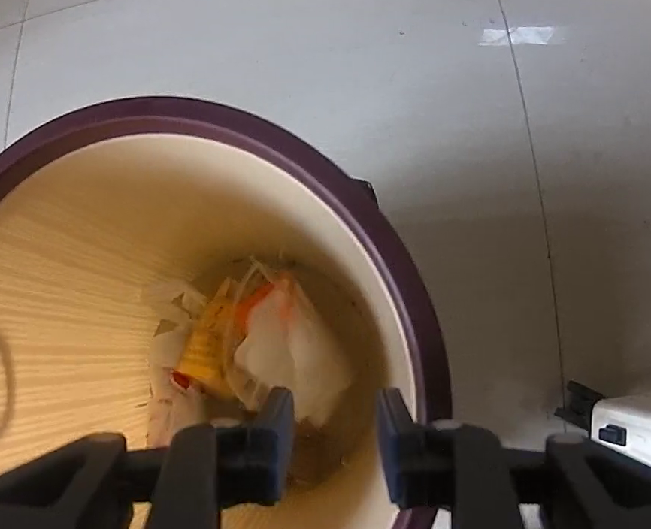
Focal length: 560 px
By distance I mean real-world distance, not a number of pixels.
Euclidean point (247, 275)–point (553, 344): 0.436 meters
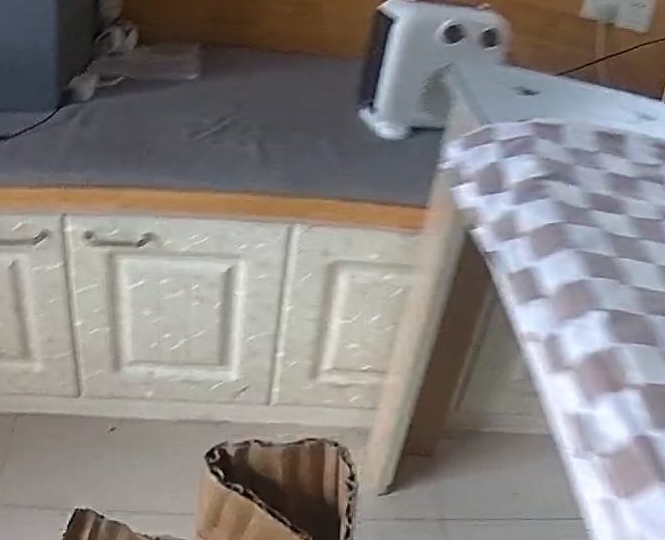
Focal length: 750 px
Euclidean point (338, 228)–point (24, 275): 0.498 meters
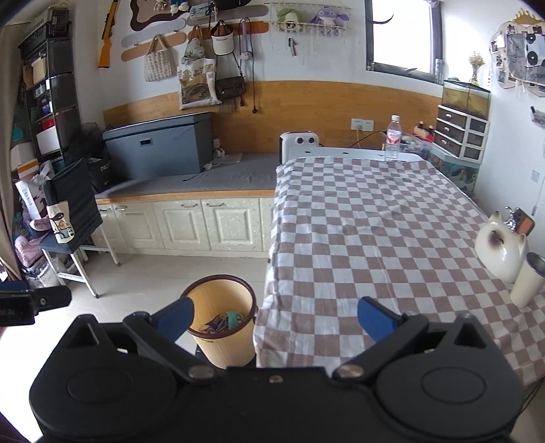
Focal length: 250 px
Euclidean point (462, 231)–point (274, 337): 0.591 meters
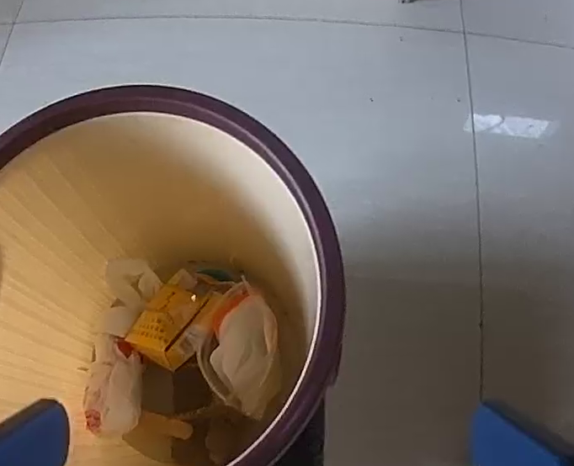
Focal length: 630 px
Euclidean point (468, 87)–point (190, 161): 0.661 meters
